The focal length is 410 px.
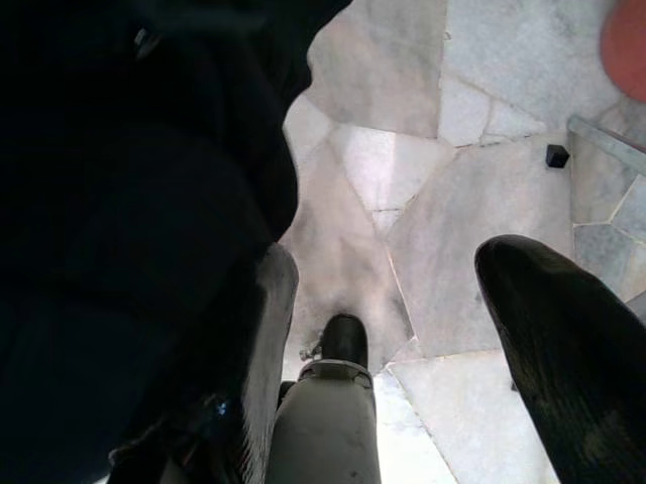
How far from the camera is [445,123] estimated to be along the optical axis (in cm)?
64.1

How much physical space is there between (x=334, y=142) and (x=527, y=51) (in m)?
0.333

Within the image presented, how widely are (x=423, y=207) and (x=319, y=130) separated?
0.206 m

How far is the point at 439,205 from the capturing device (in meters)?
0.639

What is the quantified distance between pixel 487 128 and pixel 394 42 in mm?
201

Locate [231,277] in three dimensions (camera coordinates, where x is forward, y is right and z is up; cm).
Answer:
(7.6, -1.7, -0.8)

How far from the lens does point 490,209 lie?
0.634 m

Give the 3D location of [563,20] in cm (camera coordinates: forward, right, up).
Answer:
(63.3, 37.6, 33.5)

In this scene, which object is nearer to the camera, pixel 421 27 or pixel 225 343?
pixel 225 343

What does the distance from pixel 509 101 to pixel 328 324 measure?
0.450 metres

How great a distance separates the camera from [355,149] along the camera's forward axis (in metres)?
0.651

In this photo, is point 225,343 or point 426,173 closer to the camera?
point 225,343

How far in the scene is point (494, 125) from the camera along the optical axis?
2.088 feet

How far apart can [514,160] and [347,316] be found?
0.356 m

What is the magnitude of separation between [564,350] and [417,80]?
64.7 cm

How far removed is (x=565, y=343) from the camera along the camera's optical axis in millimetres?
65

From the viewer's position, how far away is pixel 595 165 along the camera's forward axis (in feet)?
2.050

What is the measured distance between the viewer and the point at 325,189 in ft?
2.144

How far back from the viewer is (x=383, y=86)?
649 millimetres

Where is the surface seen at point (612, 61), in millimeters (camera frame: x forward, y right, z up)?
(611, 435, 262)
